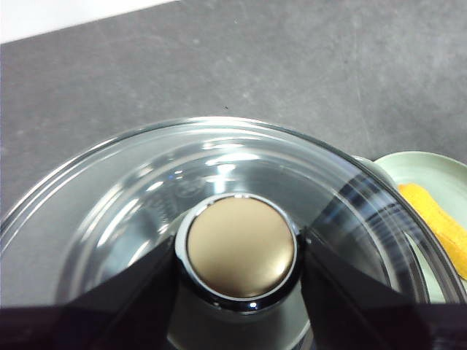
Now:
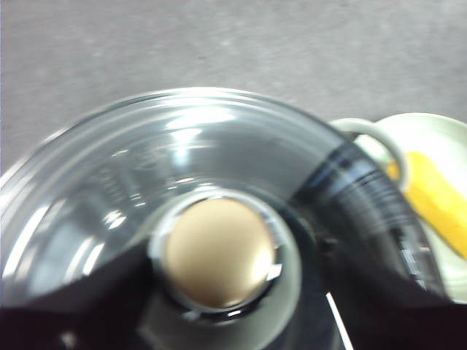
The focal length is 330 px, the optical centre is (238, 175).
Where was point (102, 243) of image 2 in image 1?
hidden
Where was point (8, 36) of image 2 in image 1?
[66, 91]
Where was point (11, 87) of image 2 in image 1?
[69, 133]
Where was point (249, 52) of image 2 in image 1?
[266, 102]
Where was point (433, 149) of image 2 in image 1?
[429, 182]
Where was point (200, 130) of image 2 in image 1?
[232, 163]
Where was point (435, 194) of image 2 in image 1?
[431, 220]
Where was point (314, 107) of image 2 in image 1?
hidden
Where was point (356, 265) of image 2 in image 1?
on the gripper
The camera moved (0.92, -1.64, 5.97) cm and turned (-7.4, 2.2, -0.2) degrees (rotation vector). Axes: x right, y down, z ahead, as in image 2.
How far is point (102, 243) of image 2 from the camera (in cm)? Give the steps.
Same point in image 1: hidden, so can't triangulate
Estimated depth ~ 20.3 cm
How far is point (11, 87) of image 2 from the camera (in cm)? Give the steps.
Same point in image 1: (69, 133)
Lens distortion: small
Corrected for the turn = (69, 133) rotated by (7.4, -2.2, 0.2) degrees = (48, 87)
Disparity in x = 48 - 11 = 37 px
Pixels from centre = 48 - 238 = -190 px
Depth = (focal length * move right - pixels from centre * move ahead) / disparity = (330 * 0.92 - (-190) * 5.97) / 37 = (303.6 - (-1134.3)) / 37 = 1437.9 / 37 = 38.9 cm
